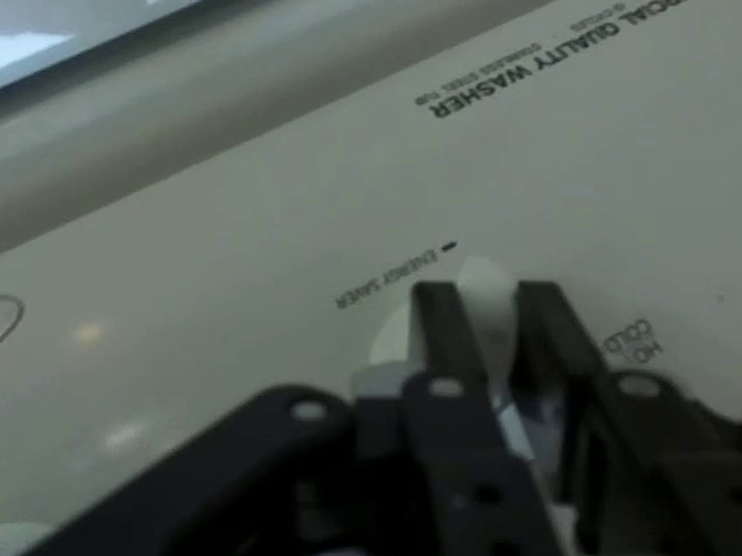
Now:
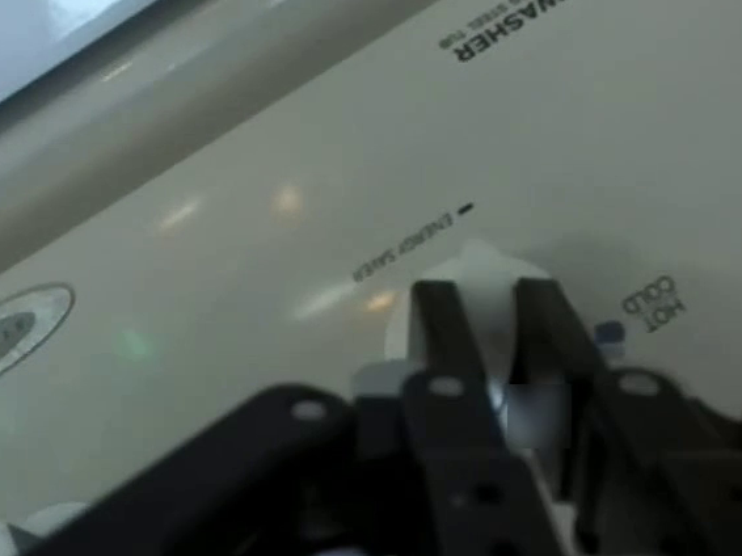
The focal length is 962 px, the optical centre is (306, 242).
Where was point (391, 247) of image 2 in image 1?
[375, 277]
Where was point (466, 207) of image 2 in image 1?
[449, 245]
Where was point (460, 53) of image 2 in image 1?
[436, 110]
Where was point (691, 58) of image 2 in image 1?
[649, 133]
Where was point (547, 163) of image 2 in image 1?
[523, 211]
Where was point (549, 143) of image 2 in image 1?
[525, 194]
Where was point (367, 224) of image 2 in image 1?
[349, 255]
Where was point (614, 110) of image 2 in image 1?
[583, 170]
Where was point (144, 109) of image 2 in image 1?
[102, 140]
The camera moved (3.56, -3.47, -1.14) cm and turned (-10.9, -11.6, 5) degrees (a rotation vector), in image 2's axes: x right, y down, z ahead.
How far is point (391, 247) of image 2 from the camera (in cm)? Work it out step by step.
In image 1: (375, 277)
Lens distortion: small
Without the rotation = (375, 277) rotated by (10.9, 11.6, -5) degrees = (574, 75)
Disparity in x = 574 - 391 = 183 px
Pixels from centre = 574 - 306 = 268 px
Depth = (focal length * move right - pixels from centre * move ahead) / disparity = (962 * 3.56 - 268 * (-1.14)) / 183 = (3424.72 - (-305.52)) / 183 = 3730.24 / 183 = 20.4 cm
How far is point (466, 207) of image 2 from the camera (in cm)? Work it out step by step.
In image 1: (449, 245)
Lens distortion: small
Without the rotation = (449, 245) rotated by (10.9, 11.6, -5) degrees = (654, 32)
Disparity in x = 654 - 466 = 188 px
Pixels from centre = 654 - 306 = 348 px
Depth = (focal length * move right - pixels from centre * move ahead) / disparity = (962 * 3.56 - 348 * (-1.14)) / 188 = (3424.72 - (-396.72)) / 188 = 3821.44 / 188 = 20.3 cm
